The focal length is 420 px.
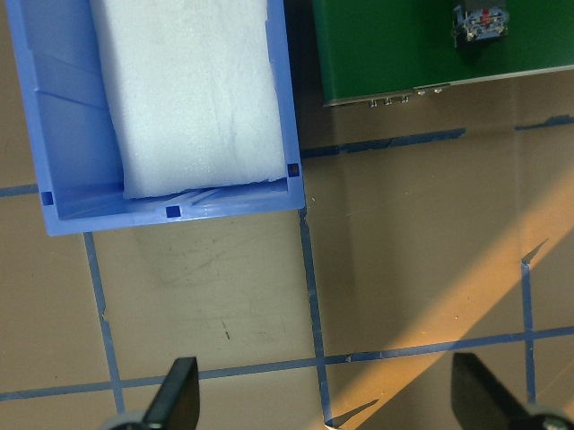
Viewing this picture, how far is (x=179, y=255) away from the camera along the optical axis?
17.93 inches

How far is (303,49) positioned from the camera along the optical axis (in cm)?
42.5

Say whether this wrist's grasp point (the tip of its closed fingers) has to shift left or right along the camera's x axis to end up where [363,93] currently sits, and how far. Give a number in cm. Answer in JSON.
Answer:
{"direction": "right", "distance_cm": 5.3}

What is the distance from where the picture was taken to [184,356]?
1.545ft

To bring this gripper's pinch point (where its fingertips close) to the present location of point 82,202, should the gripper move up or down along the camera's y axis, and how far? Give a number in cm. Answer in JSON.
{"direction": "up", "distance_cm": 7.0}

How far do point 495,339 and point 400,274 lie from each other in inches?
5.30

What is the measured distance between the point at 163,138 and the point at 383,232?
0.815ft

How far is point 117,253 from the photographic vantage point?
455 millimetres

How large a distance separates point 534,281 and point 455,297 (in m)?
0.09

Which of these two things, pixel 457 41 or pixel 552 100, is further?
pixel 552 100

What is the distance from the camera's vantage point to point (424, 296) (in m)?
0.46

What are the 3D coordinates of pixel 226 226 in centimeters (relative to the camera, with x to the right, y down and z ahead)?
(-6.8, 1.0, 45.1)

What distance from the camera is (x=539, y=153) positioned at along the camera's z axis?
1.449 ft

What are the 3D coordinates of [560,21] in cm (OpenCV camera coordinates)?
(23.6, -17.1, 36.0)

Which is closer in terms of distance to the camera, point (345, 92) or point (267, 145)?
point (345, 92)

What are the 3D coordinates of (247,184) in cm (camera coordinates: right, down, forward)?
(-4.2, -3.2, 41.5)

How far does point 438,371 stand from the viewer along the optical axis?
0.47 metres

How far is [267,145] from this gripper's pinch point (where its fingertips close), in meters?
0.28

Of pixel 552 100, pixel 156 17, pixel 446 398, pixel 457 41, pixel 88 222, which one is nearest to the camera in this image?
pixel 88 222

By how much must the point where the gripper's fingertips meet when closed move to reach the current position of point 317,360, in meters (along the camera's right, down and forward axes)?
(0.019, 0.106, 0.312)

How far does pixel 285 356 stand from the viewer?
0.47 meters

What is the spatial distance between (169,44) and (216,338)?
1.025 feet

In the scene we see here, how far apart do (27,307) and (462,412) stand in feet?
1.58

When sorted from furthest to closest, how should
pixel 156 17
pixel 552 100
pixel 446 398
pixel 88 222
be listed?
pixel 446 398
pixel 552 100
pixel 156 17
pixel 88 222

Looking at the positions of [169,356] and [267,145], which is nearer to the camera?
[267,145]

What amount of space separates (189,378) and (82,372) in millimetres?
416

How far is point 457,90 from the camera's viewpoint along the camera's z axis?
432mm
